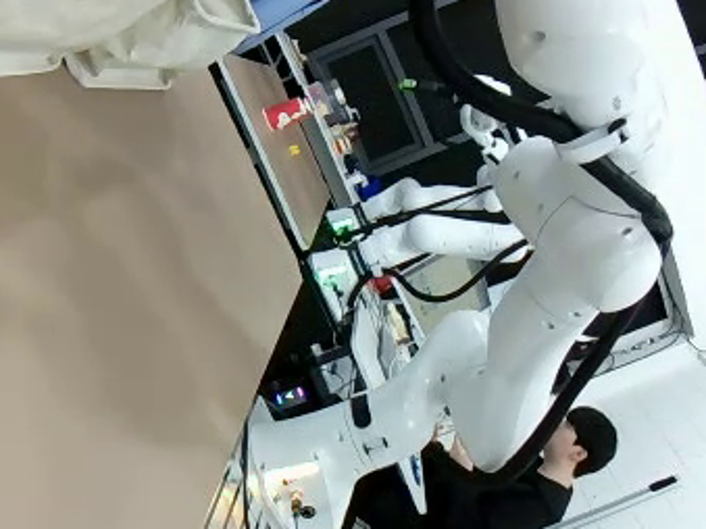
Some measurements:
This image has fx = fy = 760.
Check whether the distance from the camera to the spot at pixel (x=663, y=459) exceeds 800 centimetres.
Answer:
No
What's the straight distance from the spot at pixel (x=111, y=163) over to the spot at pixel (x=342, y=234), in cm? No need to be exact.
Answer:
Straight line: 197 centimetres.
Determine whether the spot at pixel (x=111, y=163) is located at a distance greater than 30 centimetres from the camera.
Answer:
Yes
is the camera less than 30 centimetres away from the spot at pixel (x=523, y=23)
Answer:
No
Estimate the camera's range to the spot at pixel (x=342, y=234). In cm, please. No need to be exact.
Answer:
Somewhere near 254 centimetres.
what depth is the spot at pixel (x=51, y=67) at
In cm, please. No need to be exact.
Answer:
The depth is 52 centimetres.
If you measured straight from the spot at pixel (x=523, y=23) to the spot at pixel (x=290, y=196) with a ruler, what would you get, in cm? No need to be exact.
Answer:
Around 173 centimetres.
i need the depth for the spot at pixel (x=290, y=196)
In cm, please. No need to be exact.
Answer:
Close to 215 centimetres.
